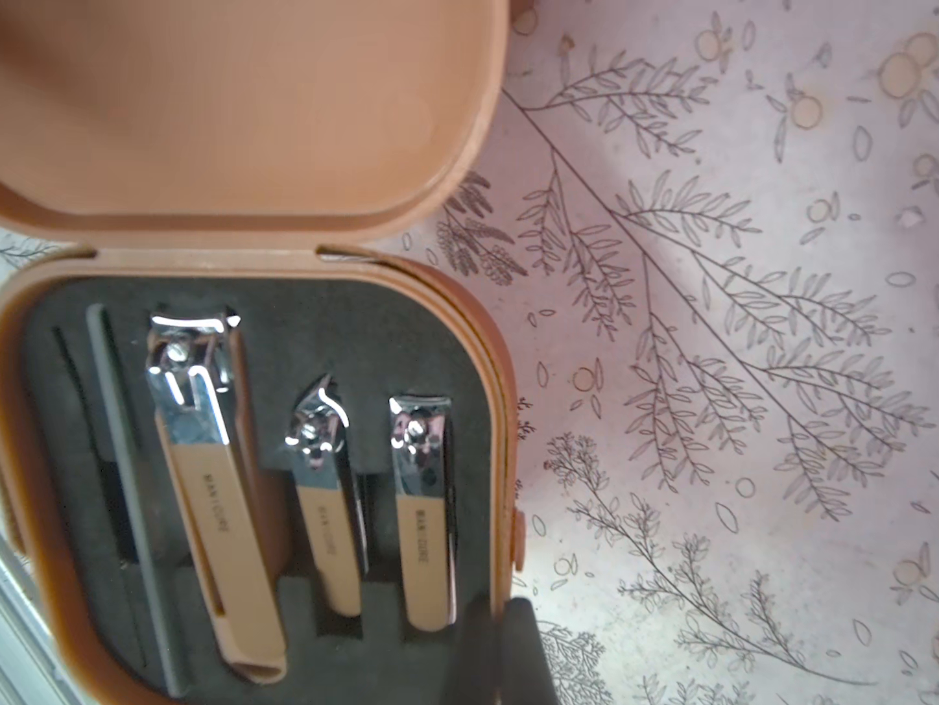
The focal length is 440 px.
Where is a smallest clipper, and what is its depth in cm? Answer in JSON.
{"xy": [417, 415], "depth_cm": 8.6}
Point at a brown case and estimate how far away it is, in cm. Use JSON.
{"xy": [249, 136], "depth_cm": 7.8}
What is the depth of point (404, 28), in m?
0.069
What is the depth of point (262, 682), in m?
0.104
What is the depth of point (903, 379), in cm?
13.3
